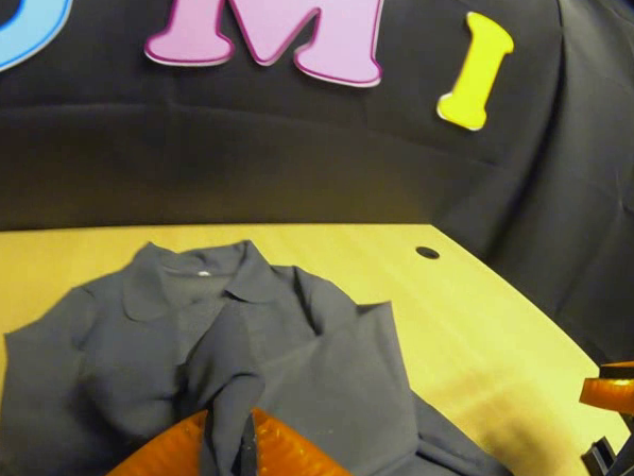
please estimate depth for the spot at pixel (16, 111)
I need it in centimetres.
Estimated at 30.9 cm.
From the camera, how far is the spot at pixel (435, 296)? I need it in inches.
I'd estimate 21.8 in.
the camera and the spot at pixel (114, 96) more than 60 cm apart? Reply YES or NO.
NO.
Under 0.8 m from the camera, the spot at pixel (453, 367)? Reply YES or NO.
YES.
